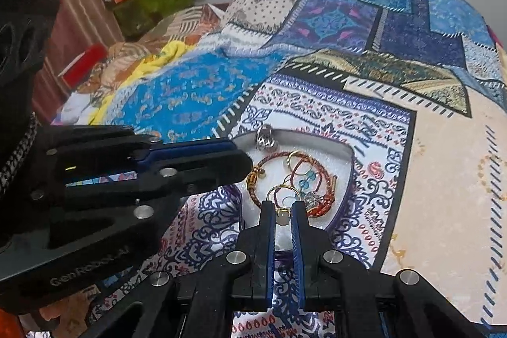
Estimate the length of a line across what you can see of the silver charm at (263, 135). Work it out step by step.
True size ≈ 2.1 cm
Edge pixels: (260, 126), (268, 151)
Size in the image = √((268 − 260)² + (151 − 126)²) = 26 px
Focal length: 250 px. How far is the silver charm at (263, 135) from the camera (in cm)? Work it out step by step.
Depth = focal length × true size / size in the image = 250 × 2.1 / 26 = 20.2 cm
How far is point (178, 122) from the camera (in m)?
0.275
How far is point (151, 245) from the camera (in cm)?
7.5
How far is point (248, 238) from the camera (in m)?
0.093
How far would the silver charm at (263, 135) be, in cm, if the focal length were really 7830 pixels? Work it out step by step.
Depth = focal length × true size / size in the image = 7830 × 2.1 / 26 = 632.4 cm
